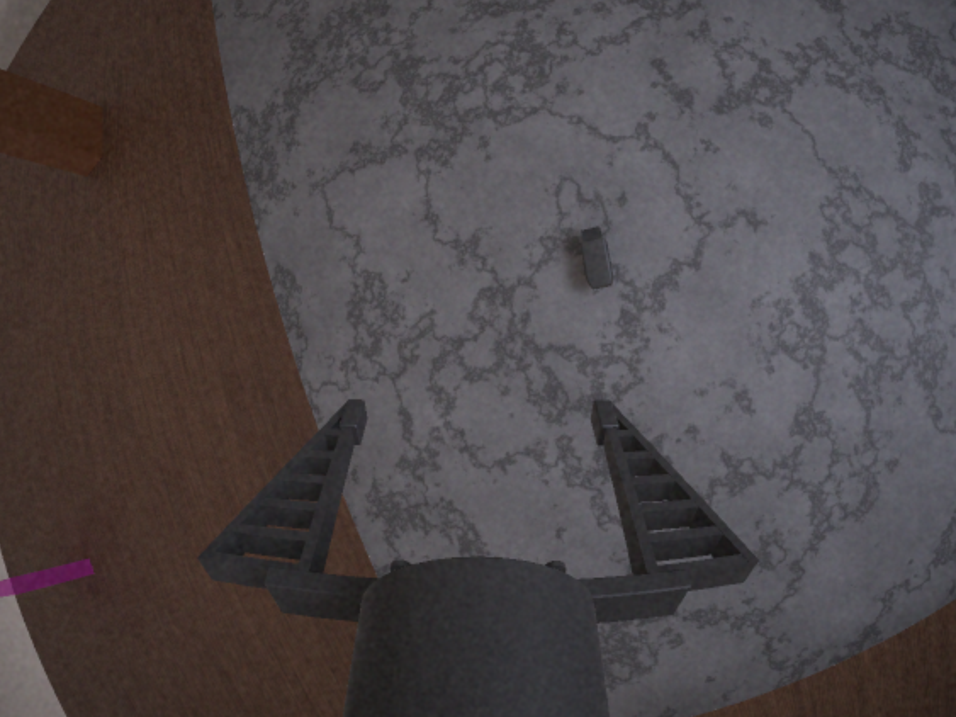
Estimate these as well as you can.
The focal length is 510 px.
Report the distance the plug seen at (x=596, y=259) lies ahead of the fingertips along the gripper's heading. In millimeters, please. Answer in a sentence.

For the fingertips to be even with the plug seen at (x=596, y=259), the arm must advance 199 millimeters.

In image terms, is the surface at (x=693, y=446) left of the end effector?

no

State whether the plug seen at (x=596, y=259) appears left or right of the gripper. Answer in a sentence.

Measured against the claw, the plug seen at (x=596, y=259) lies right.

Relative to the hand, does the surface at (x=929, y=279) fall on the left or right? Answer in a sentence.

With respect to the fingers, the surface at (x=929, y=279) is located on the right.

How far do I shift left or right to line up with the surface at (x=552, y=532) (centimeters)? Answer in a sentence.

The off-center distance of the surface at (x=552, y=532) from the gripper centerline is 6.2 centimeters to the right.

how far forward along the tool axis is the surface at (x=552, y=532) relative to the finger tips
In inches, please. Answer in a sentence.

The approach-axis offset between the TCP and the surface at (x=552, y=532) is 4.0 inches.

